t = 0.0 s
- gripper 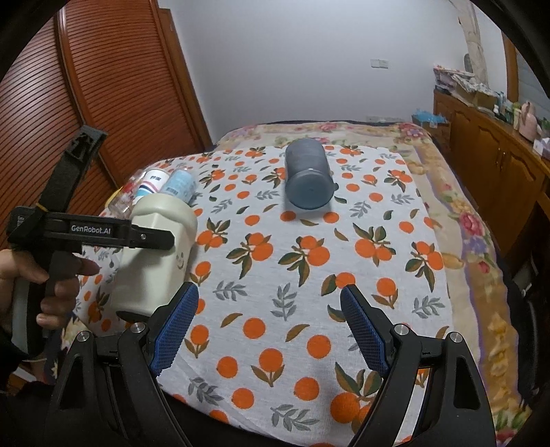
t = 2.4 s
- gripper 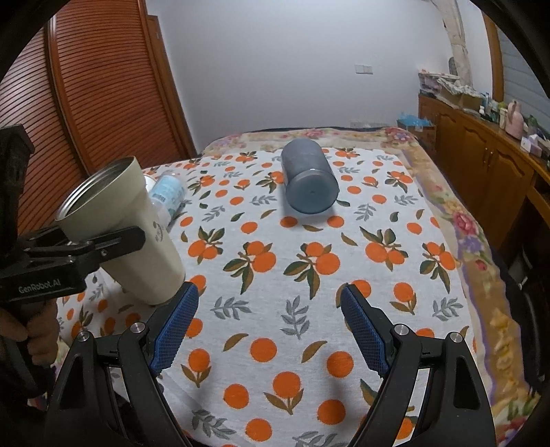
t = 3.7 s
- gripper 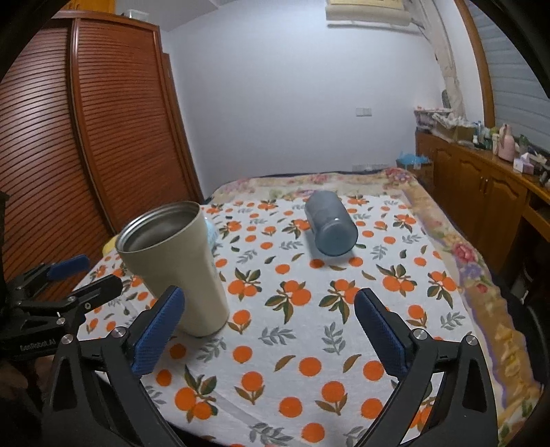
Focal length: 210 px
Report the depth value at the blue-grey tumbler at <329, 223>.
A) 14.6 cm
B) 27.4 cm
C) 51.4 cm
B) 27.4 cm
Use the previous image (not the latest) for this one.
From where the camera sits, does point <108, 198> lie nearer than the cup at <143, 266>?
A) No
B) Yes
B) Yes
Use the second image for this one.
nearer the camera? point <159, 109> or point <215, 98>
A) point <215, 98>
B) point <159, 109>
B) point <159, 109>
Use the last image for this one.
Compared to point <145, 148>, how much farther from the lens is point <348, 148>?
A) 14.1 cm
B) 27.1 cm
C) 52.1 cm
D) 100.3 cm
D) 100.3 cm
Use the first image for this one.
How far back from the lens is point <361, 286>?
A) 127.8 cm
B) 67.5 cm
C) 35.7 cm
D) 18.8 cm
D) 18.8 cm
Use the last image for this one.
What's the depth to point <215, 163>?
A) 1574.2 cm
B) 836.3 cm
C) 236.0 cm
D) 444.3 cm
C) 236.0 cm
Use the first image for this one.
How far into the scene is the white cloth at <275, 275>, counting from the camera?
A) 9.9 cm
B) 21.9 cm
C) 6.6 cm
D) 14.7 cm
B) 21.9 cm
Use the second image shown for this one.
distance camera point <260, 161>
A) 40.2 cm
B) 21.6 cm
A) 40.2 cm
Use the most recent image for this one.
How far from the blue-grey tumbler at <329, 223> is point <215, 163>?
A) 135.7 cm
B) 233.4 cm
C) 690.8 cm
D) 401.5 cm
B) 233.4 cm
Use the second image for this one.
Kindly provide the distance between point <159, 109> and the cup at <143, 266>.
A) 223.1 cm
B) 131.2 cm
B) 131.2 cm
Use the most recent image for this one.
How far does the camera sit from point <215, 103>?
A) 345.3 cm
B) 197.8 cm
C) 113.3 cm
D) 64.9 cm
B) 197.8 cm
